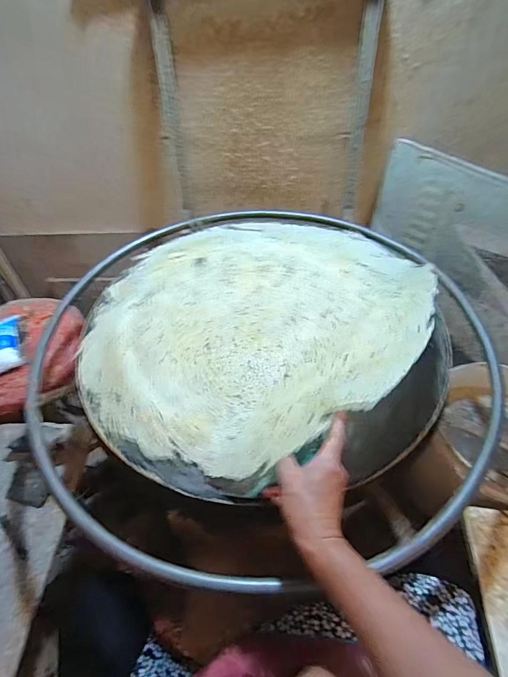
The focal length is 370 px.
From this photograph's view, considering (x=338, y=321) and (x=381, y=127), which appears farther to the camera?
(x=381, y=127)

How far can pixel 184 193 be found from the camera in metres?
0.94

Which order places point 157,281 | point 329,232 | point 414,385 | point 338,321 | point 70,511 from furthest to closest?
point 329,232, point 157,281, point 338,321, point 414,385, point 70,511

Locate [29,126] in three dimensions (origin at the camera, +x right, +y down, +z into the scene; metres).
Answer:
(-0.611, -0.579, 0.995)

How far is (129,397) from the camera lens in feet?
1.87

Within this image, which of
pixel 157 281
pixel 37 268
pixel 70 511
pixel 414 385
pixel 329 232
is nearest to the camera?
pixel 70 511

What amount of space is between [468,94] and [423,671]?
1.09 m

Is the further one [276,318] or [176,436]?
[276,318]

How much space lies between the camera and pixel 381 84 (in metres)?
0.83

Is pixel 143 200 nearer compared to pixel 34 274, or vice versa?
pixel 143 200

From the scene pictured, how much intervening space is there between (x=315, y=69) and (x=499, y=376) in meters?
0.74

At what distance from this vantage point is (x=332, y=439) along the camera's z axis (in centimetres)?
42.6

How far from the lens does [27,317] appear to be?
88.6cm

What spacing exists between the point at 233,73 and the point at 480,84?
57.1 centimetres

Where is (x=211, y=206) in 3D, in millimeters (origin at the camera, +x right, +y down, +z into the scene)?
(-123, -383, 1061)

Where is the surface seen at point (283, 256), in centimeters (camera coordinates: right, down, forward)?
(6.4, -17.5, 78.2)

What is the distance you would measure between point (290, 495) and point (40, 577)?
497 millimetres

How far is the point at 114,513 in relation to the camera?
3.856 ft

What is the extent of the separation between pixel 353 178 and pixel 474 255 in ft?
1.17

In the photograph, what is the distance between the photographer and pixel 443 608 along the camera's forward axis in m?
0.47

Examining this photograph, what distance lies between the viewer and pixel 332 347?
0.58 m

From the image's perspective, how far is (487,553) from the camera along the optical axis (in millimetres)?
566

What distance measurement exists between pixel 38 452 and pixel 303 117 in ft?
2.95
